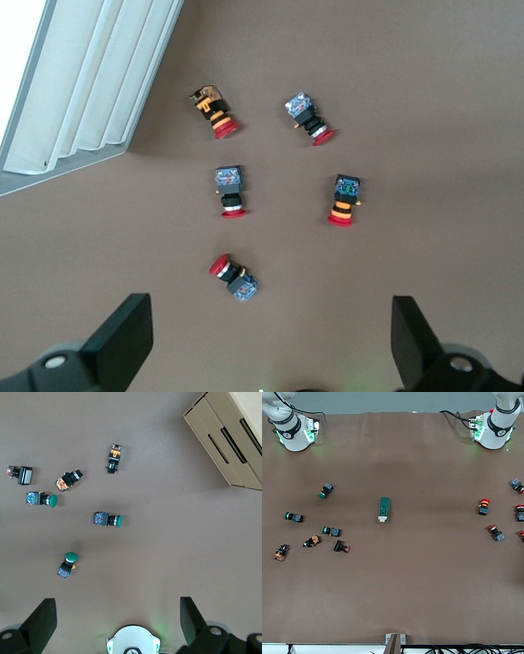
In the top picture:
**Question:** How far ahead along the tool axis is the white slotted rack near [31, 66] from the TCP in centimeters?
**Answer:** 18.5 cm

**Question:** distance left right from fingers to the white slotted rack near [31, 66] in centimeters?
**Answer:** Left by 21.2 cm

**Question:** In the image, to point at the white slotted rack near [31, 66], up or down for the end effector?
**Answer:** Up

